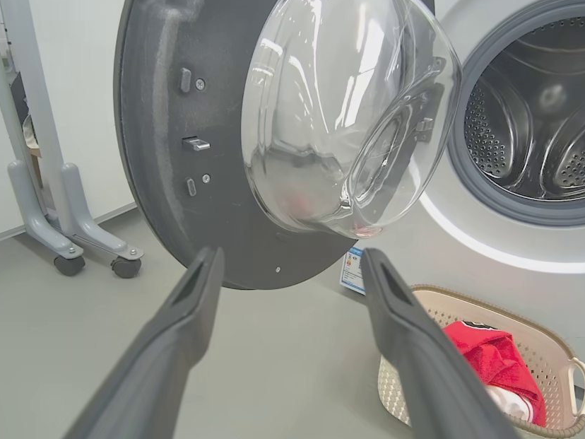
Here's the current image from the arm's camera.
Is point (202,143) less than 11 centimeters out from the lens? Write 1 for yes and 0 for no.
0
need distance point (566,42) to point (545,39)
The vector from point (566,42) to point (545,39) has a length of 2.8 centimeters.
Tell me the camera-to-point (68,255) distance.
From where the picture was taken, point (68,255) is about 62.6 centimeters away.
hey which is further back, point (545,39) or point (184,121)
Of point (545,39) and point (184,121), the more remote from the camera is point (545,39).
